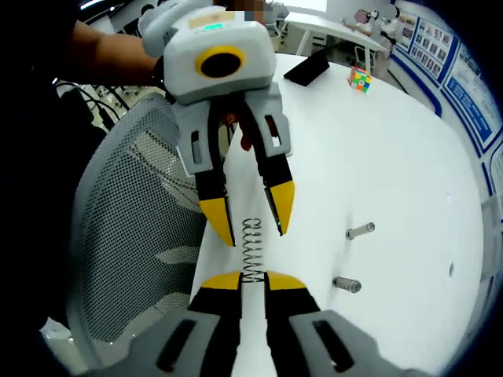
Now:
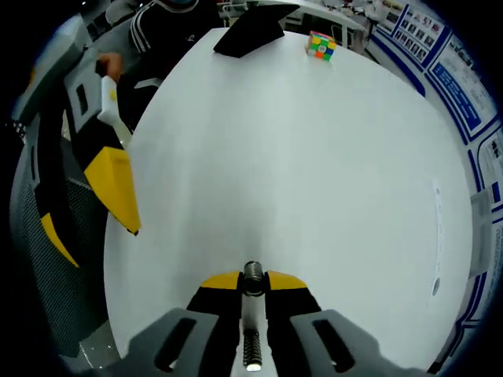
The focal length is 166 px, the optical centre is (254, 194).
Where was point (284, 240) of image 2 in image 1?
[353, 211]
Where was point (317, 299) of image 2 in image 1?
[373, 253]
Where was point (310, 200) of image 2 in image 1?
[364, 189]
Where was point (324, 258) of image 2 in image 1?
[375, 224]
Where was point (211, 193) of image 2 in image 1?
[308, 180]
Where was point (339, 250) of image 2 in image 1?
[382, 220]
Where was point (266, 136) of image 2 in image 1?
[335, 148]
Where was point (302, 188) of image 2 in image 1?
[360, 181]
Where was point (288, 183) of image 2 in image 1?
[351, 177]
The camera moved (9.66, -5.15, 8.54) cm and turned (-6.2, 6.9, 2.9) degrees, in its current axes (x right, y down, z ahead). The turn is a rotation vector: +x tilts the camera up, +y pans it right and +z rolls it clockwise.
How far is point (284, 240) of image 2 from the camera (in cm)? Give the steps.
Same point in image 1: (353, 211)
Lens distortion: too large to triangulate
Depth by eye ≈ 15.8 cm
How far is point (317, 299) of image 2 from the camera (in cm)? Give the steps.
Same point in image 1: (373, 253)
Lens distortion: too large to triangulate
Depth by eye ≈ 14.2 cm
